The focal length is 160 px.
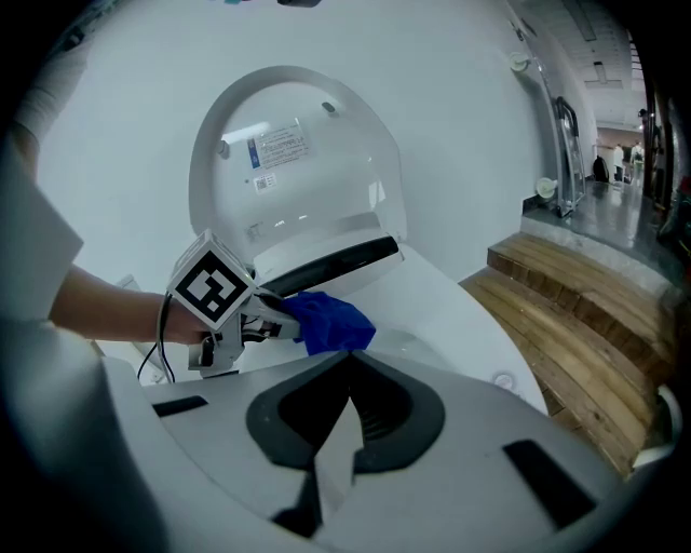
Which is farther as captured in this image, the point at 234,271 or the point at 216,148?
the point at 216,148

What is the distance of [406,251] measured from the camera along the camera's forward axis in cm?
32.9

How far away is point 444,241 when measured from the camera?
609mm

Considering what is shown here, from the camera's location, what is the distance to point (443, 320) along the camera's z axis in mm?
207

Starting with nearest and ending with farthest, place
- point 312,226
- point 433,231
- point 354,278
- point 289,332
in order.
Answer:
point 289,332, point 354,278, point 312,226, point 433,231

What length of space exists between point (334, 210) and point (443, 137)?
1.680 feet

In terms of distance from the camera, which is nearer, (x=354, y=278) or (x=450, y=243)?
(x=354, y=278)

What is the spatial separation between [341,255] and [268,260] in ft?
0.579

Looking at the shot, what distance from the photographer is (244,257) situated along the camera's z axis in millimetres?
332

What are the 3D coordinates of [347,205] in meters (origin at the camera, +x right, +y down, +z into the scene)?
(-0.002, -0.150, 0.355)

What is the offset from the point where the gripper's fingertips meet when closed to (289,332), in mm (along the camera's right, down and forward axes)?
(-73, 30, 102)

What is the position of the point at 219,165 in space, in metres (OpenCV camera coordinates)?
(-0.298, -0.246, 0.279)

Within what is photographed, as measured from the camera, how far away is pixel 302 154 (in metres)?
0.314

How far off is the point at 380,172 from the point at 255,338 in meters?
0.395

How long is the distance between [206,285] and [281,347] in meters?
0.170

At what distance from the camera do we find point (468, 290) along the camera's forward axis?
66.2 cm

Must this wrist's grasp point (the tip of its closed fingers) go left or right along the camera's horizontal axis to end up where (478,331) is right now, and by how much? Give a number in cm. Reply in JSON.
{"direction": "right", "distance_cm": 17.3}

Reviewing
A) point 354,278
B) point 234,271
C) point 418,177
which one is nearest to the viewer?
point 234,271

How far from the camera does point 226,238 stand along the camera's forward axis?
312 mm

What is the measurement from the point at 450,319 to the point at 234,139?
56.5 cm

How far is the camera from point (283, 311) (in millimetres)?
223

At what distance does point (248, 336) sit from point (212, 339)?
0.048 meters

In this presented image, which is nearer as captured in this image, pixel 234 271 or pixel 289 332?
pixel 234 271

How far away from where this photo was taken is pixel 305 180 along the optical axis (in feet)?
1.077

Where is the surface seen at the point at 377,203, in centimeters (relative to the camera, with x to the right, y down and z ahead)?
(6.8, -15.9, 36.0)

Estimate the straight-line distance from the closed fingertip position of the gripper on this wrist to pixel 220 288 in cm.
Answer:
12.2

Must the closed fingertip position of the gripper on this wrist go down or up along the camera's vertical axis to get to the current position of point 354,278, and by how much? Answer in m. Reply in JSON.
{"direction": "up", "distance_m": 0.041}
